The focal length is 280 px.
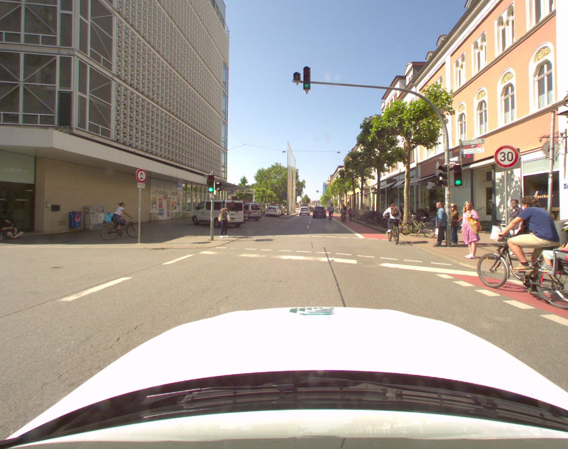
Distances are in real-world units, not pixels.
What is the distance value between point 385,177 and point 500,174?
78.7 feet

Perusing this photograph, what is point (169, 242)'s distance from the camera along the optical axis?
13111 mm

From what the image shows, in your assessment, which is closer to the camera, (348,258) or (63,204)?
(348,258)

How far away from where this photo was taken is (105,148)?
50.0 ft

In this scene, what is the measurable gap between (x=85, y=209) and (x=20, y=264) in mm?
10354

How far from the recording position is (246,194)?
55.0m

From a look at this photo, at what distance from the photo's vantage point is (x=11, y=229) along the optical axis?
13617mm

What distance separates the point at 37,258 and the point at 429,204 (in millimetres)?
26916

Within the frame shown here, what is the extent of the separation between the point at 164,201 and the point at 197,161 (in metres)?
6.65

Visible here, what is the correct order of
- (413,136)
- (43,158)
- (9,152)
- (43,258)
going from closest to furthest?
(43,258) < (413,136) < (9,152) < (43,158)

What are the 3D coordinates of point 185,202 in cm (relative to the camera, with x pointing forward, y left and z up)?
(3084, 1048, 240)

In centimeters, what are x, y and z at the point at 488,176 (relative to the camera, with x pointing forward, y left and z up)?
(1808, -1452, 333)

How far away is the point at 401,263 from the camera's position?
23.8 ft

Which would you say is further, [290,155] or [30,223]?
[290,155]

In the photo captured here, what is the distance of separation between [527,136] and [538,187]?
251 cm

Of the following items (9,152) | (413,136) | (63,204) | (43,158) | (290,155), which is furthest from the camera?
(290,155)

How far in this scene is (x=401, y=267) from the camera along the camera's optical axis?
261 inches

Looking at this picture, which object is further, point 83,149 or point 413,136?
point 83,149

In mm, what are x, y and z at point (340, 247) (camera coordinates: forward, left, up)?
(10241, -2152, -806)

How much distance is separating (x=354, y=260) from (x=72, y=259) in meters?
8.40

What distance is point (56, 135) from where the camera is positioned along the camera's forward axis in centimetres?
1249

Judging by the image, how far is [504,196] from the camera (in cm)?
1416

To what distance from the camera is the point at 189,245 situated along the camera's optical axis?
11.9 m
